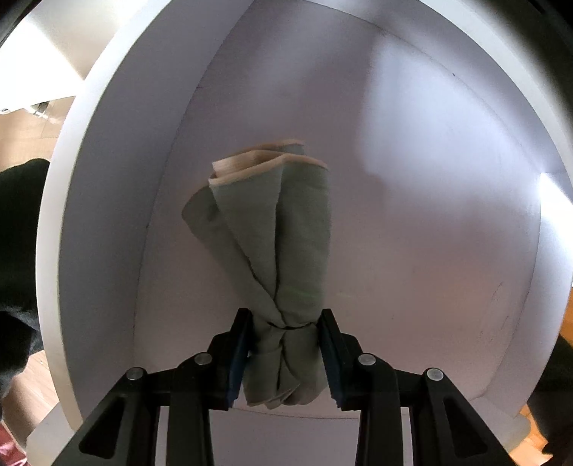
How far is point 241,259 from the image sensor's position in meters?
0.090

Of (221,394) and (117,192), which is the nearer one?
(221,394)

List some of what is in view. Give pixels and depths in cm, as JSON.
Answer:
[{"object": "folded sage-green cloth", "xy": [274, 232], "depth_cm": 8.8}]

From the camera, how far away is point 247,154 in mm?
84

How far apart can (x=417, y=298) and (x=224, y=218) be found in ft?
0.550

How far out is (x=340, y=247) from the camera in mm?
157

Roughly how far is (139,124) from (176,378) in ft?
0.475

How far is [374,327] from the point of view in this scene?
6.36 inches

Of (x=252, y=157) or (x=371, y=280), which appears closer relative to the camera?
(x=252, y=157)

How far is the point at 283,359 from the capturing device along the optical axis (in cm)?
9.6

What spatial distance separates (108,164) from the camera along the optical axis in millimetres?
102

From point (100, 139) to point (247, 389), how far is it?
151mm

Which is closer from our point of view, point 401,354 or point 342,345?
point 342,345

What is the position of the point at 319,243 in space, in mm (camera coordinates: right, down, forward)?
(13, 4, 94)

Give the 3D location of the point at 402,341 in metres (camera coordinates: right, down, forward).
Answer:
(0.100, 0.090, 0.165)

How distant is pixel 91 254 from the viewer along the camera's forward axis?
0.336ft

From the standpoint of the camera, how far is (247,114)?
0.145 metres

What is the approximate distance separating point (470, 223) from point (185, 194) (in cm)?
25.1
